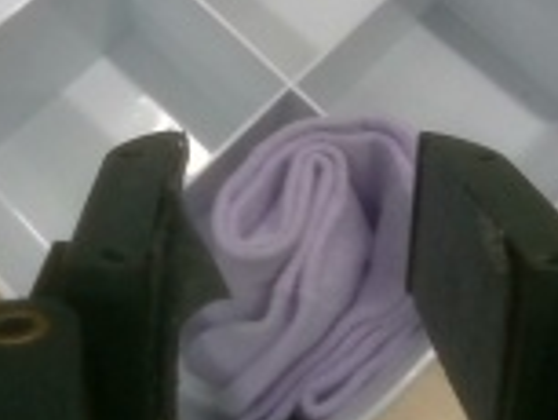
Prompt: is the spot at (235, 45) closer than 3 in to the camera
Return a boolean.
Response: false

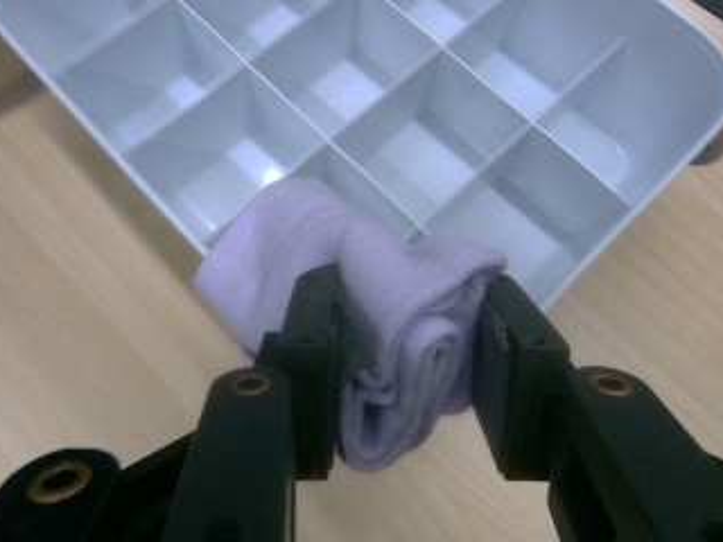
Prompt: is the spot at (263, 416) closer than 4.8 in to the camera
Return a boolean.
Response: true

